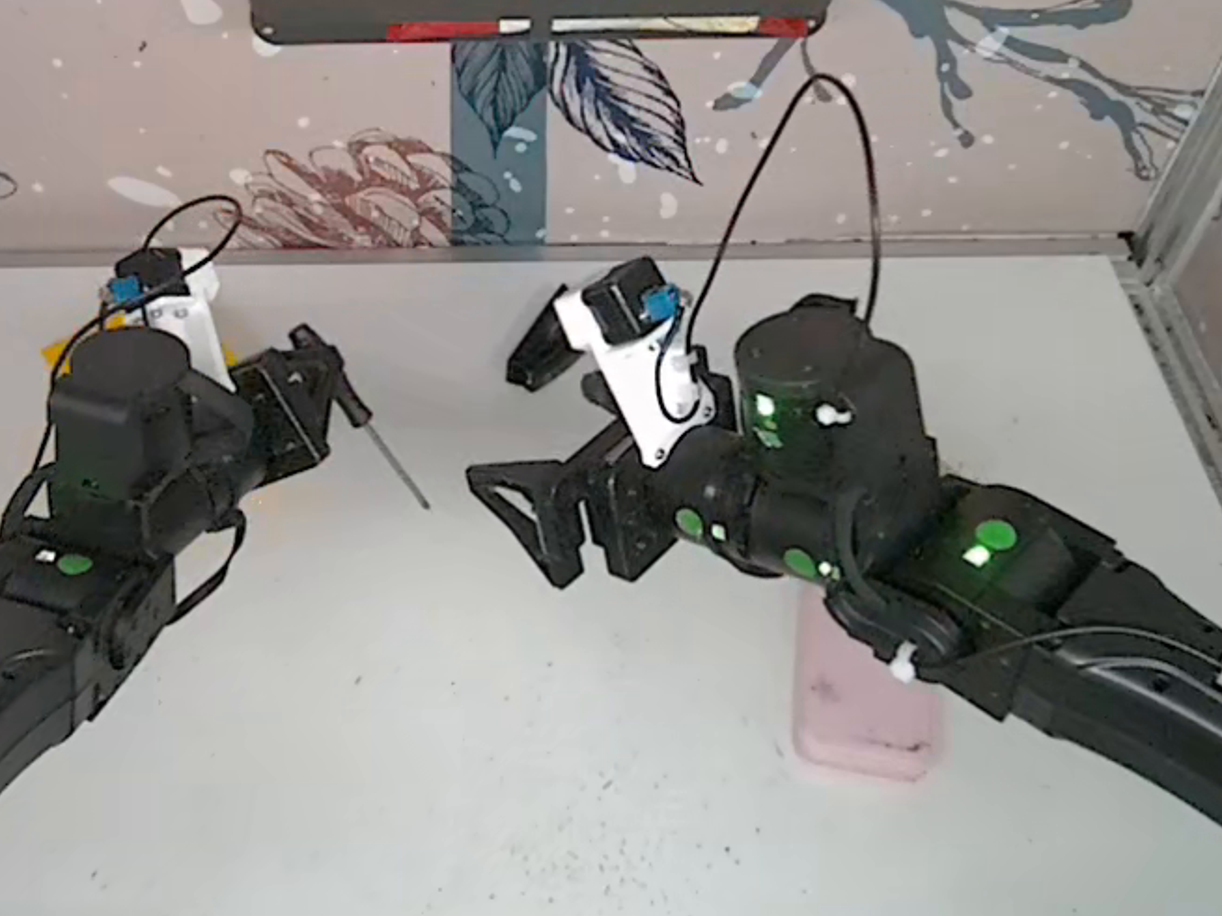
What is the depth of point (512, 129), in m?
1.188
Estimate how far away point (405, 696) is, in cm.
96.1
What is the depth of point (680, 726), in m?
0.938
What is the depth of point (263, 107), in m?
1.149
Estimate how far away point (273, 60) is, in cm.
112.6
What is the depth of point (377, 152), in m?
1.203
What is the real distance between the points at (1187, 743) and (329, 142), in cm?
86.5
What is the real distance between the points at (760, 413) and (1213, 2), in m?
0.774
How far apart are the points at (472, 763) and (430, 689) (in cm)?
6.6
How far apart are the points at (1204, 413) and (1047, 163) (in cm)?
25.3
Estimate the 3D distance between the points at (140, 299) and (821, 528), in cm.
37.2
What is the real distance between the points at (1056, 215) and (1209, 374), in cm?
19.2
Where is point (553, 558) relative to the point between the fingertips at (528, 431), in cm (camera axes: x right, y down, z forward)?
0.6, 5.7, -8.5
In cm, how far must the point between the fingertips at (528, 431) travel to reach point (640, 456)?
10.7
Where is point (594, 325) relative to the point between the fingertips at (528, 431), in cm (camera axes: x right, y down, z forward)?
2.4, -5.4, -9.8
